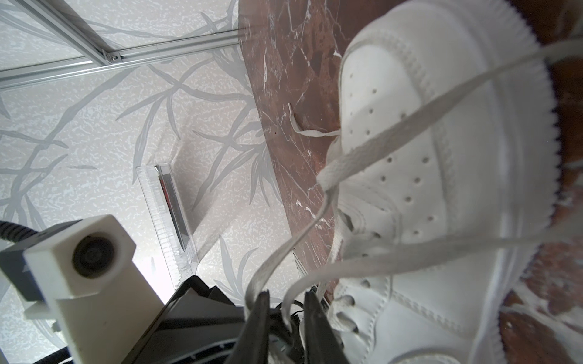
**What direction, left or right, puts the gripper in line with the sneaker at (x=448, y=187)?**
right

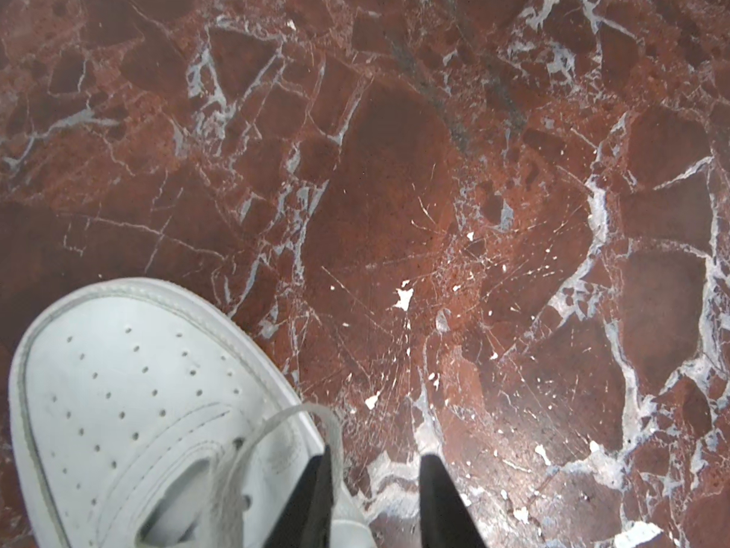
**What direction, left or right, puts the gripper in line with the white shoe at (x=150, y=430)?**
left

